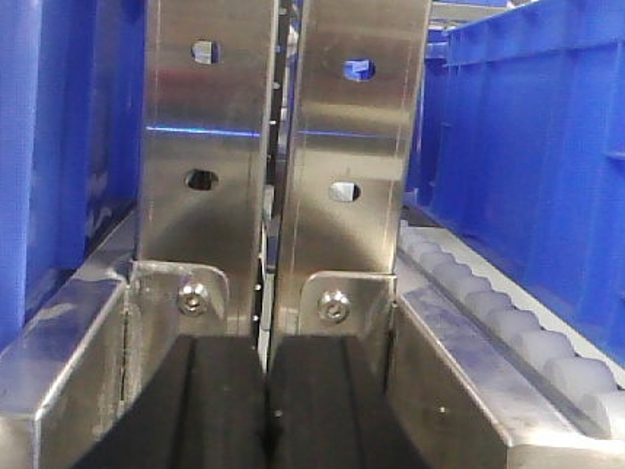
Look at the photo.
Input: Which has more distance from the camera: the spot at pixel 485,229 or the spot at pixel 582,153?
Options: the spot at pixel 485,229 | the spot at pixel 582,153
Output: the spot at pixel 485,229
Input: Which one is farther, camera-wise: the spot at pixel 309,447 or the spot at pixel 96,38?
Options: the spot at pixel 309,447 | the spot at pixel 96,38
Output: the spot at pixel 96,38
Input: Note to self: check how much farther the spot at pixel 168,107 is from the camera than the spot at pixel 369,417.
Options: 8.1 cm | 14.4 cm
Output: 14.4 cm
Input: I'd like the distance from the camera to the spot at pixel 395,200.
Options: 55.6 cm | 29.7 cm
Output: 29.7 cm
